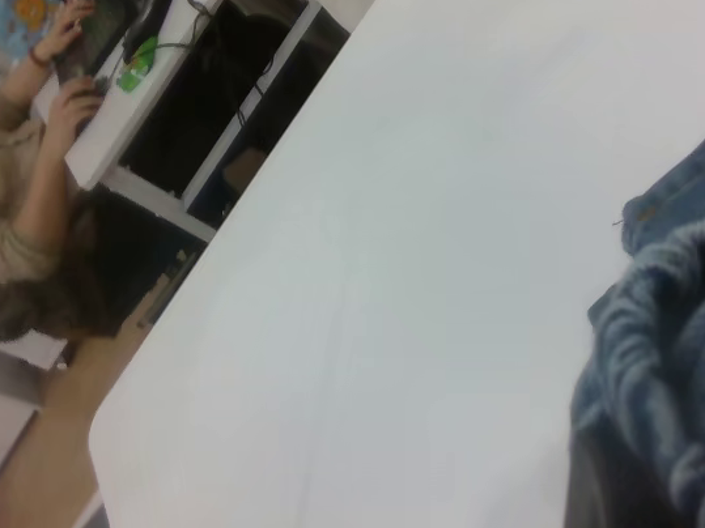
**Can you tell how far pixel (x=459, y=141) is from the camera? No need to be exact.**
20 in

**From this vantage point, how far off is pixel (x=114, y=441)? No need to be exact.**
27 in

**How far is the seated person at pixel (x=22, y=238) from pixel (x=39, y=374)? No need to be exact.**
60 in

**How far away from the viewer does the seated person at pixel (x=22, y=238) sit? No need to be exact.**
65 in

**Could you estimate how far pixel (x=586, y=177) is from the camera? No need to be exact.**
17 in

